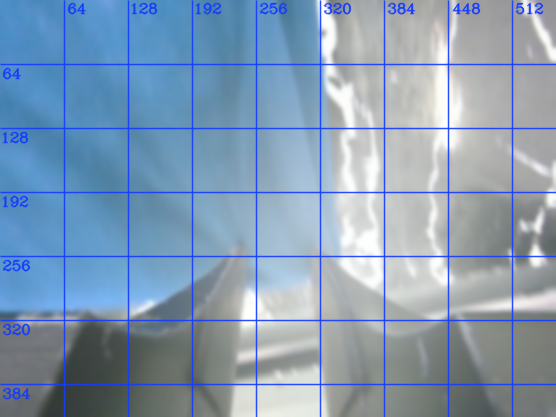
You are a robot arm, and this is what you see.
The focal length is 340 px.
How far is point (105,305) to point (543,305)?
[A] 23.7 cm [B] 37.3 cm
[A] 23.7 cm
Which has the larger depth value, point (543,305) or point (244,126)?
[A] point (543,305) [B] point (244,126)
[A] point (543,305)
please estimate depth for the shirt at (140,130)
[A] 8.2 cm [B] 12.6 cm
[B] 12.6 cm
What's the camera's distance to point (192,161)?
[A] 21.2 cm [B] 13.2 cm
[B] 13.2 cm
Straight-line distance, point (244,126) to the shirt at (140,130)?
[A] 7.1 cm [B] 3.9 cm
[B] 3.9 cm
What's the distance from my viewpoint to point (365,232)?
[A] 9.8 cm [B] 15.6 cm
[B] 15.6 cm
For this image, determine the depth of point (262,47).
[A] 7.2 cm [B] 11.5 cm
[B] 11.5 cm
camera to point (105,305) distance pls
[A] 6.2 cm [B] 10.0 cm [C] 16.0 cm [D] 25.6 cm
[C] 16.0 cm
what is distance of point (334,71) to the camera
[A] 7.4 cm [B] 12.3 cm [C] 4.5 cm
[B] 12.3 cm
